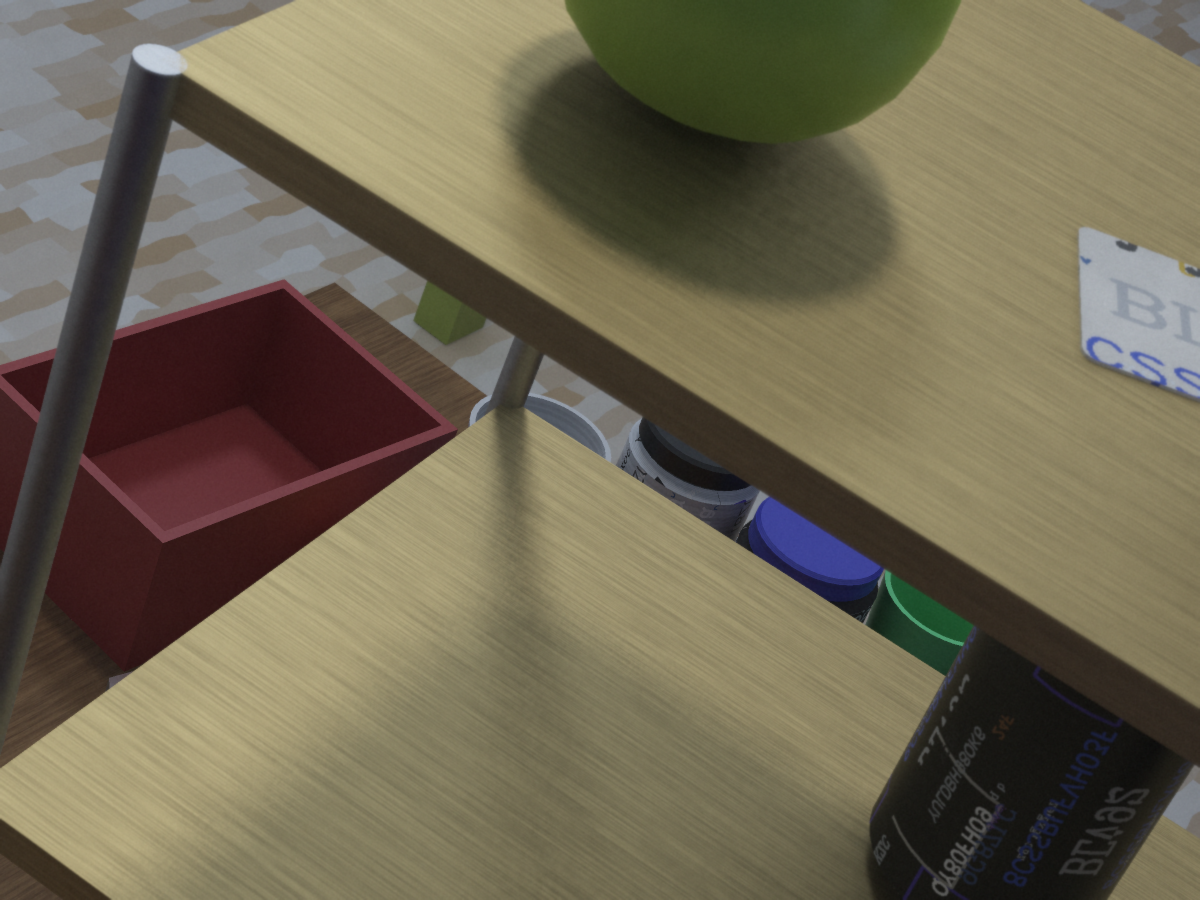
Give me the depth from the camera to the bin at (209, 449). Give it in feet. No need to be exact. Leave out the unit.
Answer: 5
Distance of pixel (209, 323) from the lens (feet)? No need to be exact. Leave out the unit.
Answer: 4
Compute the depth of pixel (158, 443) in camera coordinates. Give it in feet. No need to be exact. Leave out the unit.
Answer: 5
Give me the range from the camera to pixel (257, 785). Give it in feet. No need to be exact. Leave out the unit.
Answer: 2
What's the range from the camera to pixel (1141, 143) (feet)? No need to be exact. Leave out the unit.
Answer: 2
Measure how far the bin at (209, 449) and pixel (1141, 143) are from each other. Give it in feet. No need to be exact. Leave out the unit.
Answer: 3
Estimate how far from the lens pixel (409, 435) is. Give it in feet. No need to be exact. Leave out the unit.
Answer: 4
